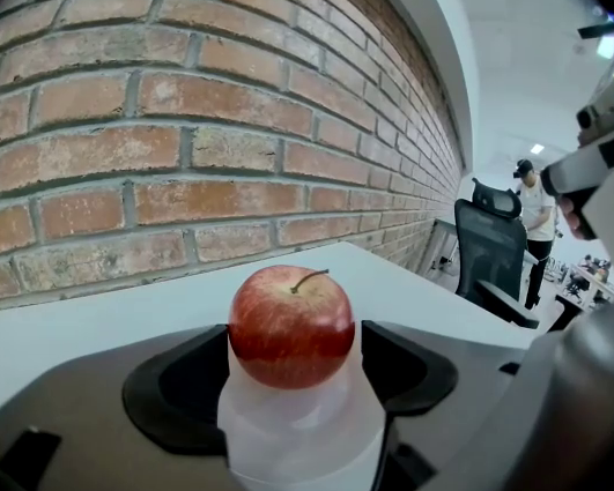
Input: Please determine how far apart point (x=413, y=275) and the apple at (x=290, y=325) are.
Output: 29.4 cm
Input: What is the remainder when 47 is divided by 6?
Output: The remainder is 5.
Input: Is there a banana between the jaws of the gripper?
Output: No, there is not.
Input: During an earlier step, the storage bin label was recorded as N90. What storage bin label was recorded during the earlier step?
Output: N90
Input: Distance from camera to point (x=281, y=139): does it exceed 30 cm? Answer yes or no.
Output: no
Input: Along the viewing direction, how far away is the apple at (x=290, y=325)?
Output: 6.8 cm
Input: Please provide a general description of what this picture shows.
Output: A red apple is positioned between the black jaws of a gripper near a white surface and a brick wall, with an office chair and a person in the background.
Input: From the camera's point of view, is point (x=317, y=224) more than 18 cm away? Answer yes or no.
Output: yes
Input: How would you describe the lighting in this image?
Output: The scene is brightly lit, with the background on the right appearing washed out.
